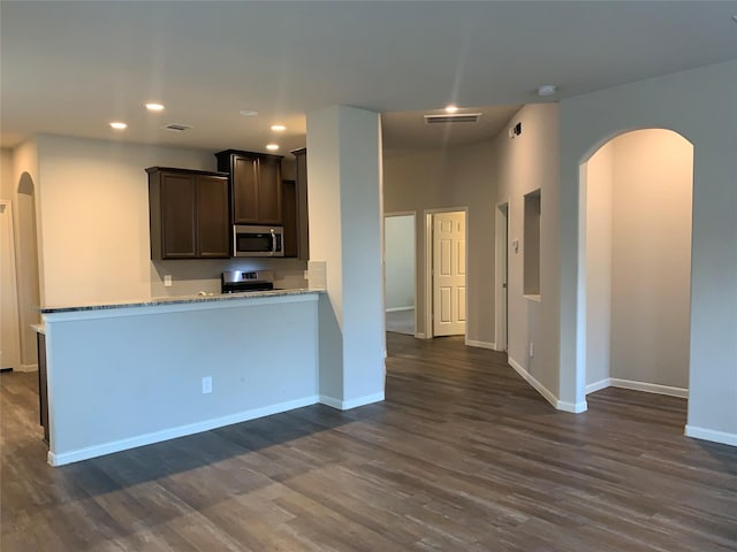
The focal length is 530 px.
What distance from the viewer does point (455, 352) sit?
7.10 m

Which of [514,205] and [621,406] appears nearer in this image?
[621,406]

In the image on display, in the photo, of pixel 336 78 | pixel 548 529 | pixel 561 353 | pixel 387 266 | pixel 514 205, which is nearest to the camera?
pixel 548 529

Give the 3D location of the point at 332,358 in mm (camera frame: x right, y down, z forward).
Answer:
(-318, 722, 4672)

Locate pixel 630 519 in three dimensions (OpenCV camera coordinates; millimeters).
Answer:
(1293, 1202, 2631)

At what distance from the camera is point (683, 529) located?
8.29 ft

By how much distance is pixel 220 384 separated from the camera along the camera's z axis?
4.19 m

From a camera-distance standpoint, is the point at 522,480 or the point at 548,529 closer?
the point at 548,529

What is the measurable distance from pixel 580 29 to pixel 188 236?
459 centimetres

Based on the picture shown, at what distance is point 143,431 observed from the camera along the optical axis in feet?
12.4

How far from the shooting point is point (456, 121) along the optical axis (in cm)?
581

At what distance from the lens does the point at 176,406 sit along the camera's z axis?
13.0 feet

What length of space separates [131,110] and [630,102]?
13.0 ft

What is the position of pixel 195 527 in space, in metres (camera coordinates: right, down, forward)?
(-0.85, 1.24, 2.62)

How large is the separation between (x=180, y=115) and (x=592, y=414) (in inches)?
170

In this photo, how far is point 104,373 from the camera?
3.58 metres

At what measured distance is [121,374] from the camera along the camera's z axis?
366 centimetres

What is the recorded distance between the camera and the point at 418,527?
258 cm

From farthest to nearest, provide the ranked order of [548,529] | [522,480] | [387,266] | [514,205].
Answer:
[387,266]
[514,205]
[522,480]
[548,529]

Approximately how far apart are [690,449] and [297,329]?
3.05 m

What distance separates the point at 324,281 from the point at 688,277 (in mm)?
3236

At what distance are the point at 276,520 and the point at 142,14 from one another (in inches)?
103
